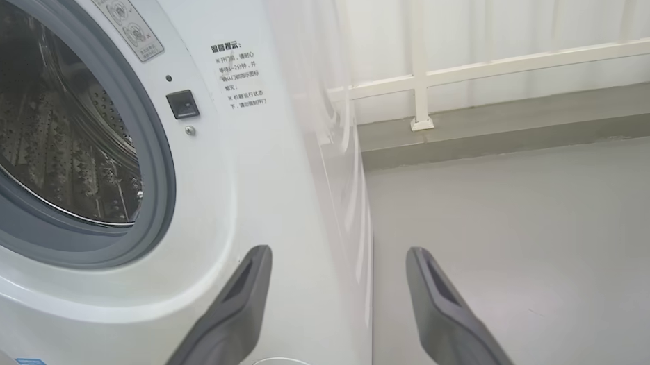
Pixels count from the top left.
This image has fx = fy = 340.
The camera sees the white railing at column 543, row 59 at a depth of 108.4cm.
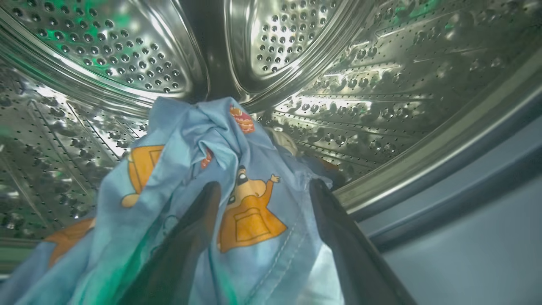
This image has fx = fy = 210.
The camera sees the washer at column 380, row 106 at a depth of 26.5cm.
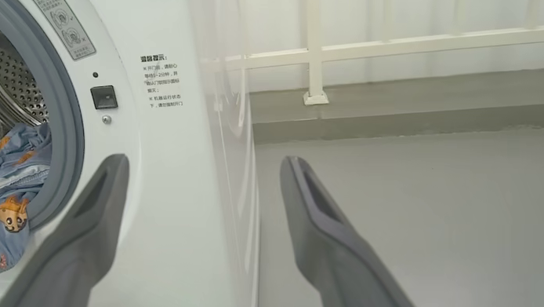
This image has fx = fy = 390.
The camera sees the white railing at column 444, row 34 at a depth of 126.1cm.
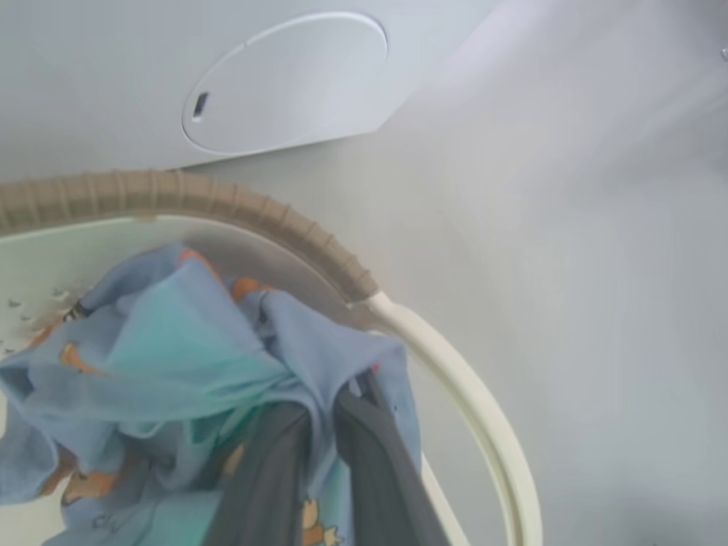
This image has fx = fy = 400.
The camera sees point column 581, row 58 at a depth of 65.5cm.
